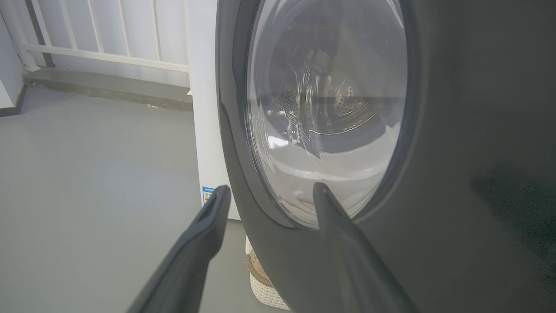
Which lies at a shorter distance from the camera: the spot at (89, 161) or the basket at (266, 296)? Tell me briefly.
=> The basket at (266, 296) is nearer.
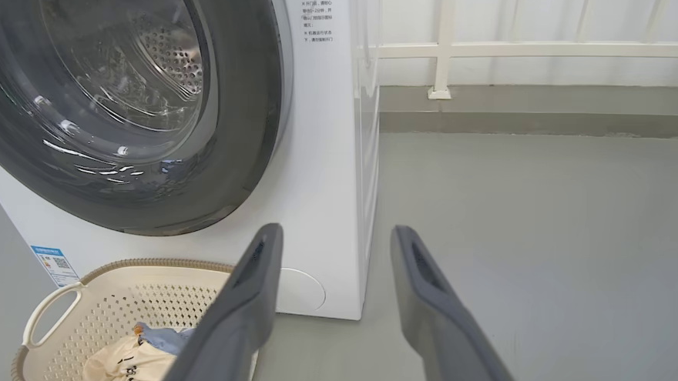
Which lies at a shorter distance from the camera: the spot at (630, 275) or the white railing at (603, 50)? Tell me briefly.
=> The spot at (630, 275) is nearer.
